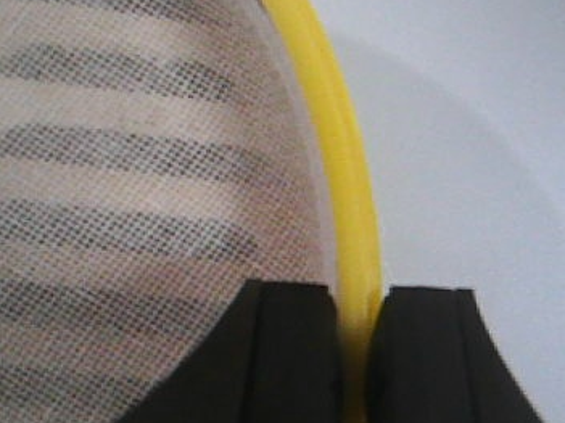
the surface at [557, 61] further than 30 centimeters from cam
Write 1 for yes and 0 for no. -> 0
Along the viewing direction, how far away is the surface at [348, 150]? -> 12.5 centimeters from the camera.
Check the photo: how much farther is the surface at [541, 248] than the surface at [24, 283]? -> Approximately 8.0 centimeters.
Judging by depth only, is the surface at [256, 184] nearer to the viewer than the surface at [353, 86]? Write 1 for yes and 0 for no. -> 1
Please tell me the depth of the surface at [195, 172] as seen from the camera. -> Roughly 15.2 centimeters from the viewpoint.
